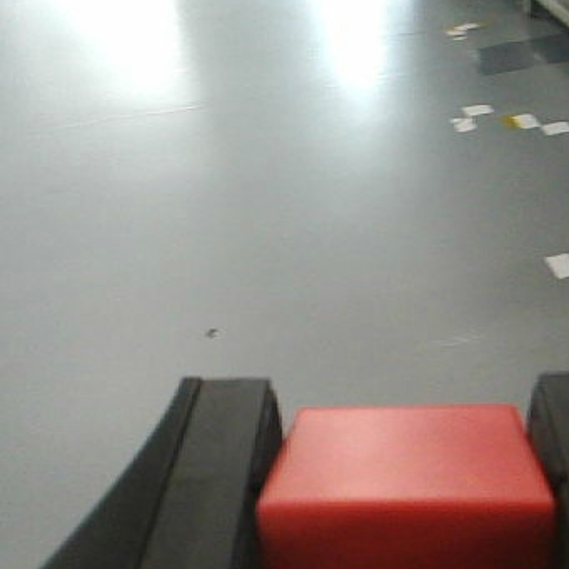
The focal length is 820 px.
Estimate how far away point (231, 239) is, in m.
1.743
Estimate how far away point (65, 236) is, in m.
1.776
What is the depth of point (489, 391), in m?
1.383
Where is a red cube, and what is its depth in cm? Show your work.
Location: (402, 513)
Endpoints: (259, 519), (553, 519)
Apparent size = 553 - 259 = 294 px
True size ≈ 3.4 cm
Depth = focal length × true size / apparent size = 820 × 3.4 / 294 = 9.5 cm
